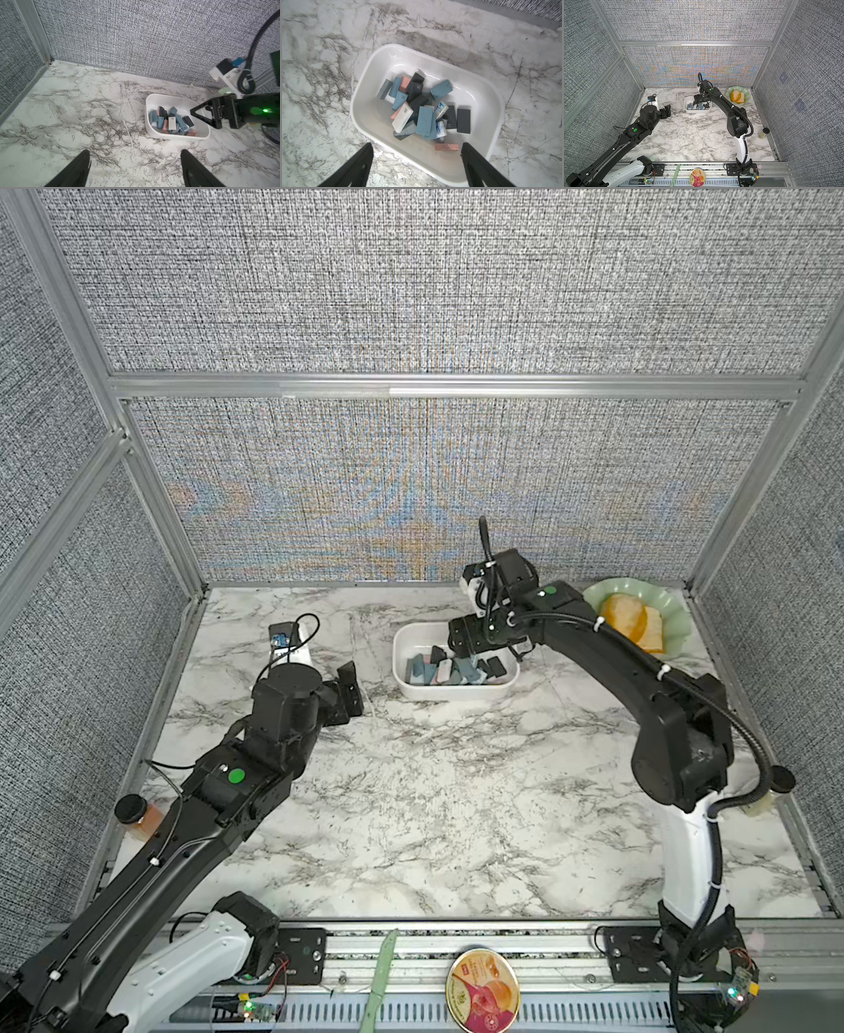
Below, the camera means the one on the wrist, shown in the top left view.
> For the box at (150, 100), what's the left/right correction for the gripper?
7.3cm to the right
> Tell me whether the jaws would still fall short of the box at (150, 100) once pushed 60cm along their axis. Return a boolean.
False
